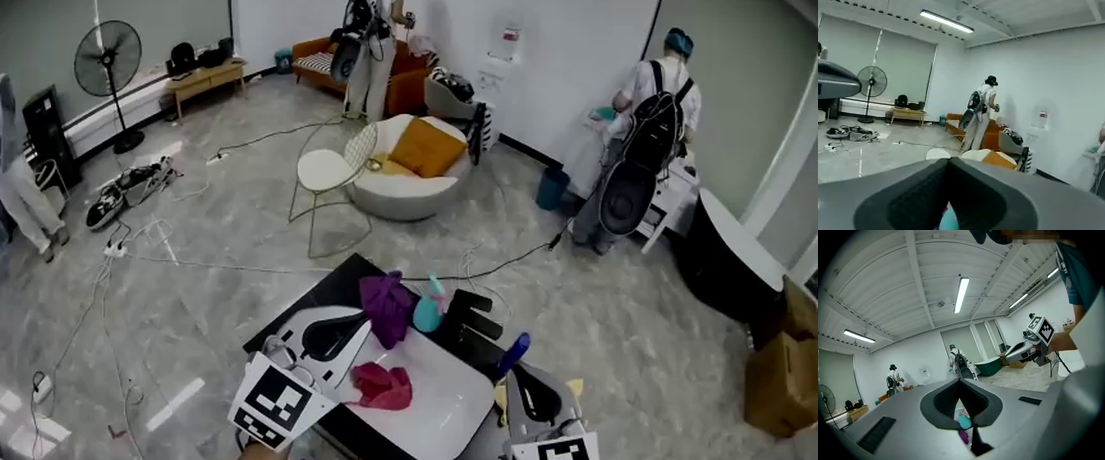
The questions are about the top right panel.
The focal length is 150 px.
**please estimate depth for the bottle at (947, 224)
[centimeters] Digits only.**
54.4

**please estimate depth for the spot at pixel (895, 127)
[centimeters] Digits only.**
383.1

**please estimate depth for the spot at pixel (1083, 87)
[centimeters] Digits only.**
222.6

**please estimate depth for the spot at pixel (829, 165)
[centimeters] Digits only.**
159.3

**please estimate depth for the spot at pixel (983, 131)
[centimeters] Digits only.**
307.9

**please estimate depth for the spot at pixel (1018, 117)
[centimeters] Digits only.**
331.8

